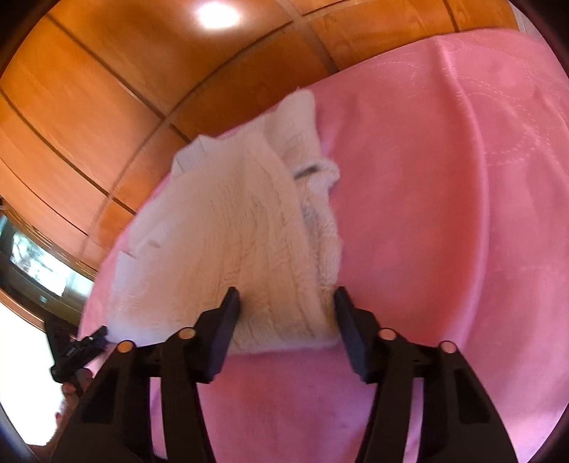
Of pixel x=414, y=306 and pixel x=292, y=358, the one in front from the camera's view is pixel x=414, y=306.
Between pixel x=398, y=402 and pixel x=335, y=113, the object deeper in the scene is pixel x=335, y=113.
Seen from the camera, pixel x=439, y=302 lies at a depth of 9.7 cm.
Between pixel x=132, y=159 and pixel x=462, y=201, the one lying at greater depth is pixel x=132, y=159.
